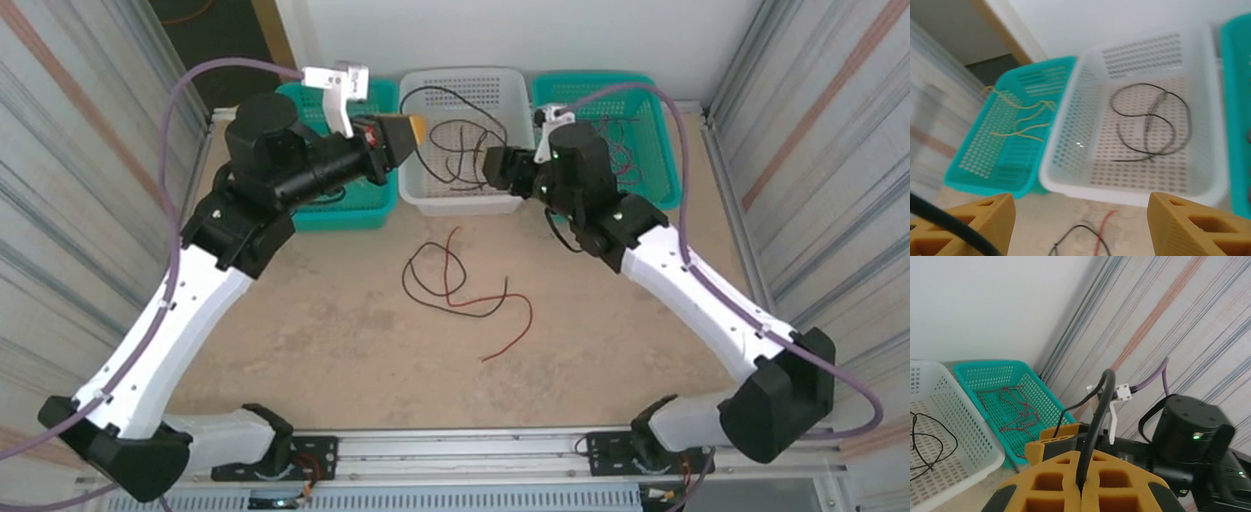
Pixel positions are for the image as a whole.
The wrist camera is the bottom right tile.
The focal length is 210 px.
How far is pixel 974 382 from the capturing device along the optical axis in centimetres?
65.8

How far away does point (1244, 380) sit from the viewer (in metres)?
0.585

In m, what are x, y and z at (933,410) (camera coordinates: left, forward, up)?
(0.387, 0.547, -0.074)

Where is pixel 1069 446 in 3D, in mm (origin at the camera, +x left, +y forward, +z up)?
(10, 226, -69)

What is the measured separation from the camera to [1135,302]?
0.723m

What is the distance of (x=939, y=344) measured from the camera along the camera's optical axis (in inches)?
23.44

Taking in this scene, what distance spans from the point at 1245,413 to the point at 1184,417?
0.538 metres

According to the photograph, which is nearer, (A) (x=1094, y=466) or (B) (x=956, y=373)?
(A) (x=1094, y=466)

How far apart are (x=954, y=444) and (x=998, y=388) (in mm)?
266

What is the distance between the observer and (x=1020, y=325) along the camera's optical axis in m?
0.756

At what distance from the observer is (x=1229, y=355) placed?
59.6 centimetres

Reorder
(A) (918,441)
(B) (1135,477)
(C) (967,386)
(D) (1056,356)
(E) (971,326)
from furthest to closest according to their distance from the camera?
(D) (1056,356), (E) (971,326), (C) (967,386), (A) (918,441), (B) (1135,477)

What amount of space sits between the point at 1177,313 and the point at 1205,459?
1.807 ft

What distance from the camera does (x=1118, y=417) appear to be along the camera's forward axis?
81.4cm

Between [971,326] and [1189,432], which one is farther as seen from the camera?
[971,326]

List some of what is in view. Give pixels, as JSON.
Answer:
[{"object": "thin black cable", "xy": [1097, 421]}]

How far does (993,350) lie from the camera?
0.757 metres

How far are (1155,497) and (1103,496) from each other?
14mm
